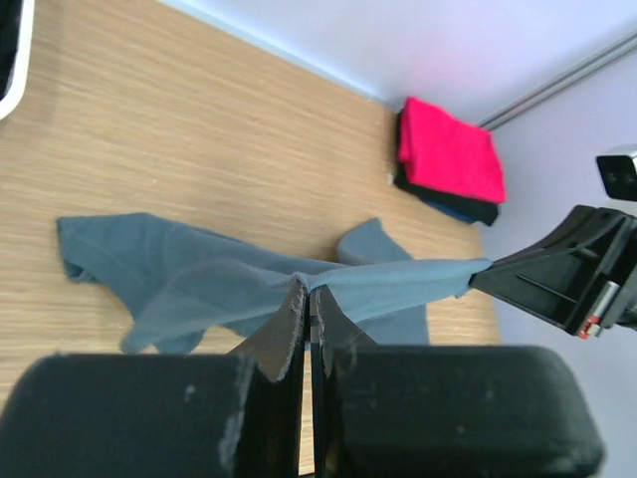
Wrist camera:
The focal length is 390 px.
Input: is the point at (x=13, y=374) closer than 22 cm to the camera
(A) Yes (B) No
Output: B
Input: Find the depth of the point at (x=509, y=184).
(A) 185.7 cm (B) 95.3 cm (C) 361.8 cm
Output: B
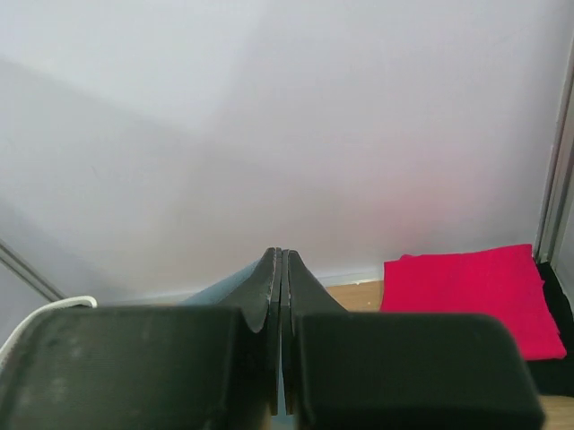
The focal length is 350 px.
Input: is the point at (x=235, y=30) closer than 120 cm to the camera
(A) Yes (B) No
Output: A
Input: Find the depth of the point at (x=538, y=17).
(A) 21.9 cm (B) 11.0 cm (C) 87.8 cm (D) 43.9 cm
Output: D
